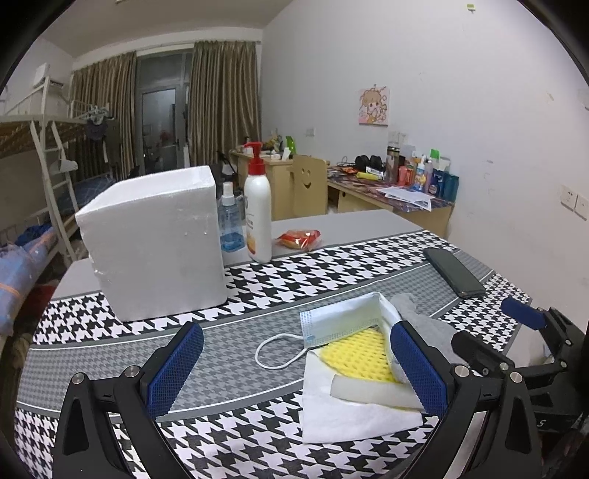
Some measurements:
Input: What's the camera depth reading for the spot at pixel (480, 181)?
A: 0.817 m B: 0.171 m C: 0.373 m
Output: A
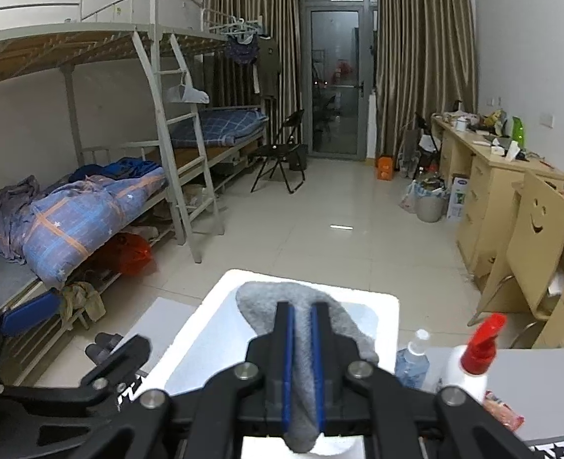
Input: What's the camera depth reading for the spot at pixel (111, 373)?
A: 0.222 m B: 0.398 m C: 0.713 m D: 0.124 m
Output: D
